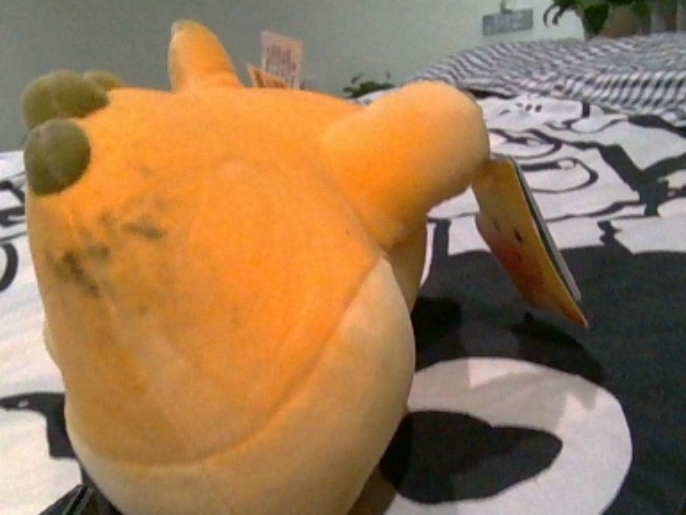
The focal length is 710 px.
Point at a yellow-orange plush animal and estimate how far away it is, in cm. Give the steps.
Location: (228, 232)
Edges: (31, 248), (412, 344)
Size in pixels = √((412 − 31)² + (344 − 248)²) = 393 px
Physical size ≈ 9.3 cm
Depth = focal length × physical size / size in pixels = 710 × 9.3 / 393 = 16.8 cm
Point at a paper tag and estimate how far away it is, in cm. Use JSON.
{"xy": [510, 221], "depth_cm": 26.9}
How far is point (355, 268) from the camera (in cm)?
17.4
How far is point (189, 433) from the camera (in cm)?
14.9
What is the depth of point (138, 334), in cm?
14.6
